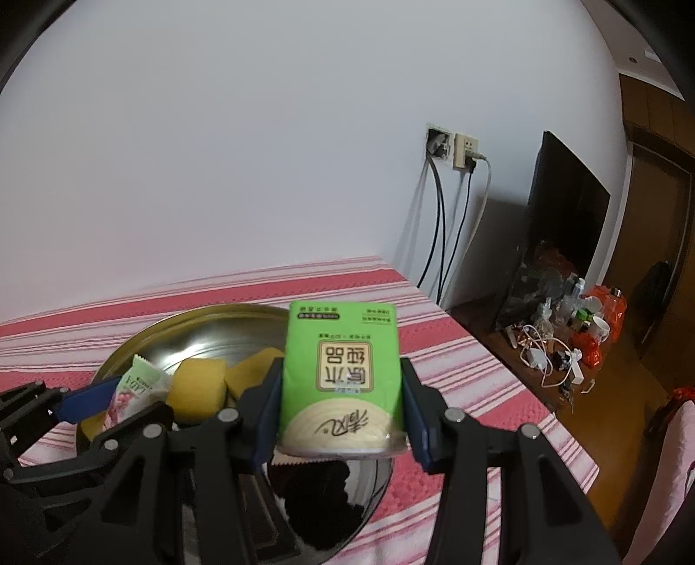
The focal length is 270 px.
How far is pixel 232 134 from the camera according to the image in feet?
1.166

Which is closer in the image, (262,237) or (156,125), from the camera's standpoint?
(156,125)

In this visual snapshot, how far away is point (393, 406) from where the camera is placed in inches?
3.89

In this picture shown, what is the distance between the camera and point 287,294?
42.9cm

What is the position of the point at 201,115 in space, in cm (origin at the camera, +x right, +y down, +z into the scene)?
(-22.6, -28.8, 31.4)

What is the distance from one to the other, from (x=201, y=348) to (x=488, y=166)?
65.4cm

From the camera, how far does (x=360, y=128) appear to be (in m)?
0.435

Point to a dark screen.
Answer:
(565, 208)

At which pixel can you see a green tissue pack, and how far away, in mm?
(341, 369), 107 mm

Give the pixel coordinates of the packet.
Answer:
(137, 387)

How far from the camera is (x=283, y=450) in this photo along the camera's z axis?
0.091 meters

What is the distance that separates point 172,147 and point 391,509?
541 mm

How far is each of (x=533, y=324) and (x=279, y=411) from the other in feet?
2.869

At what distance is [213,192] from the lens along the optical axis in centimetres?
39.3

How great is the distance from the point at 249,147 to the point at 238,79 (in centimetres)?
12.8

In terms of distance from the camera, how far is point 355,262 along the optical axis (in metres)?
0.556

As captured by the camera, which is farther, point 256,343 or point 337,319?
point 256,343

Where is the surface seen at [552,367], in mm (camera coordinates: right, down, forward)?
(603, 211, 562)

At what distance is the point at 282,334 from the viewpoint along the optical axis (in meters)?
0.279

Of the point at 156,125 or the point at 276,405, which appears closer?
the point at 276,405
